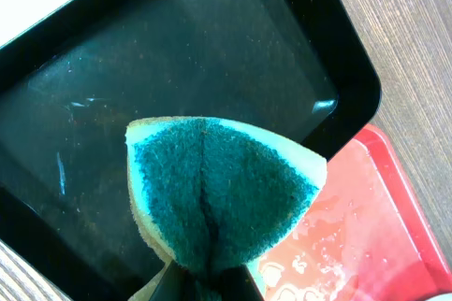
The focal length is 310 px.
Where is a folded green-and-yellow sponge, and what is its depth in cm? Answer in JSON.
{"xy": [218, 188], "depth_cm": 8.4}
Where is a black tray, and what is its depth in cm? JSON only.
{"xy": [50, 97], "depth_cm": 19.9}
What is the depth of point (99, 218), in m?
0.219
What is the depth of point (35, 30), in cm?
16.1
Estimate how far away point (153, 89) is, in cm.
22.1
